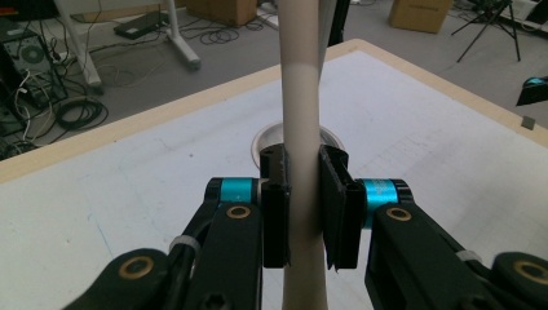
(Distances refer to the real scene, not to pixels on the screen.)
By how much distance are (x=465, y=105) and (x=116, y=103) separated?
1560mm

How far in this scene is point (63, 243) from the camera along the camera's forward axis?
317mm

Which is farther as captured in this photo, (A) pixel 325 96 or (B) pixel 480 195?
(A) pixel 325 96

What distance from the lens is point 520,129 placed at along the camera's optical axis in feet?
1.825

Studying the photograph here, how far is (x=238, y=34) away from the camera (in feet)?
7.177

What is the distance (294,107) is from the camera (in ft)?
0.301

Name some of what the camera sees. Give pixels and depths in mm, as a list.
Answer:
- spatula [301,129]: 93 mm

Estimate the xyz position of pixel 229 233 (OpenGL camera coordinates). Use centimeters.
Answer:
(-1.0, -1.7, -6.2)

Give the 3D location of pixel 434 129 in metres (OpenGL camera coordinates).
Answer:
(0.293, 0.046, -0.510)

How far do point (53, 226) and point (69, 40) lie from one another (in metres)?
2.012

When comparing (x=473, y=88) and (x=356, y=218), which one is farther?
(x=473, y=88)

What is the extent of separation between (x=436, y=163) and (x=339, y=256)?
44.3 cm

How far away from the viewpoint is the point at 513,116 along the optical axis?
0.591 meters

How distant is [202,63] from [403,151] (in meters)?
1.648

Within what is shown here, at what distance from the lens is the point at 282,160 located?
9.3cm

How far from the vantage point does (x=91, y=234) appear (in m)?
0.327

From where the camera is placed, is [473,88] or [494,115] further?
[473,88]

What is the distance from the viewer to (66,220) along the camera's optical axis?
0.337m
